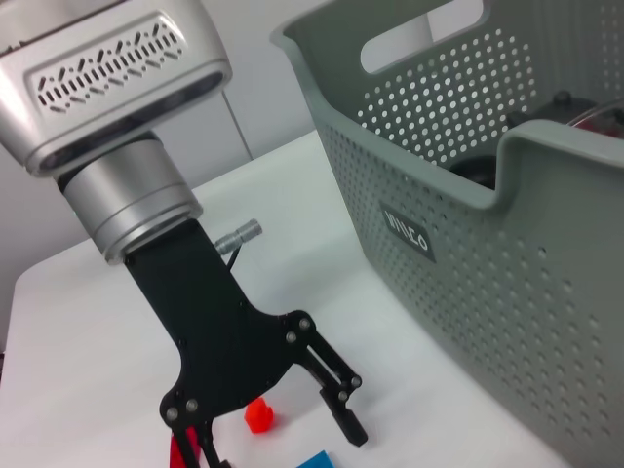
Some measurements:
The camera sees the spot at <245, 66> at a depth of 0.713 m.
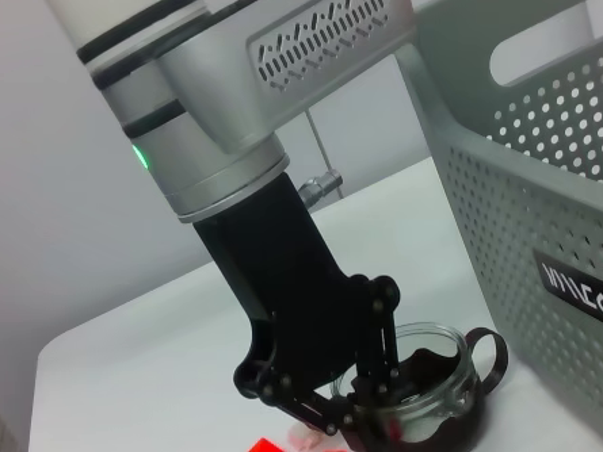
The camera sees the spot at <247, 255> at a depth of 0.349 m.
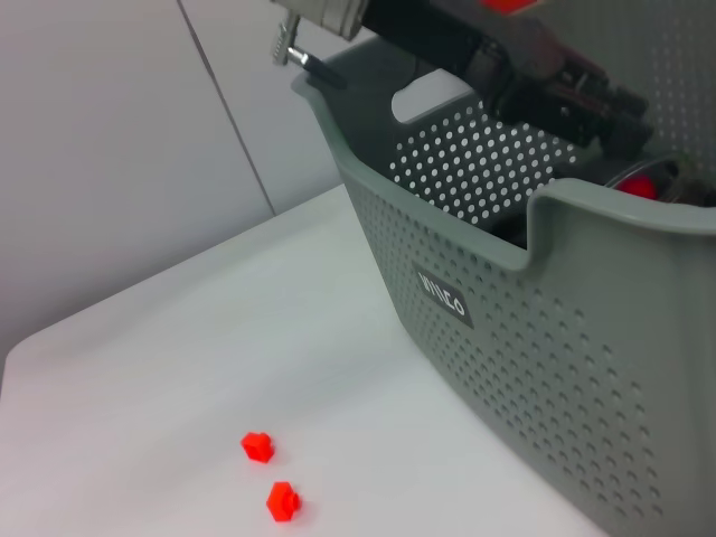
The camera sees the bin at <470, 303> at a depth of 0.304 m.
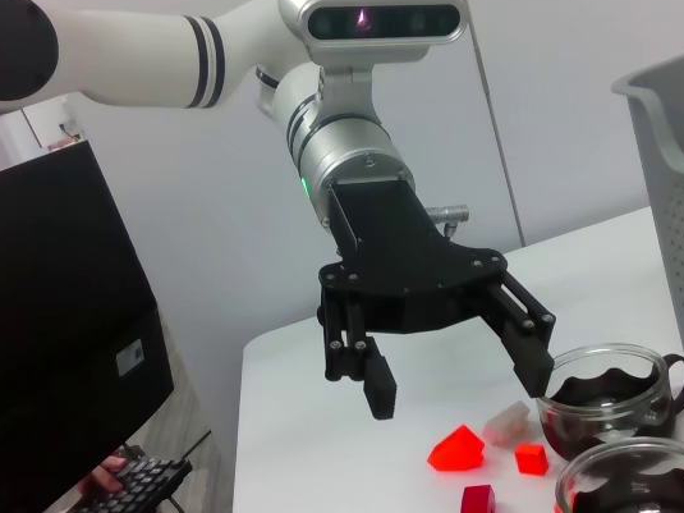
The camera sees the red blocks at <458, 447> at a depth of 0.483 m.
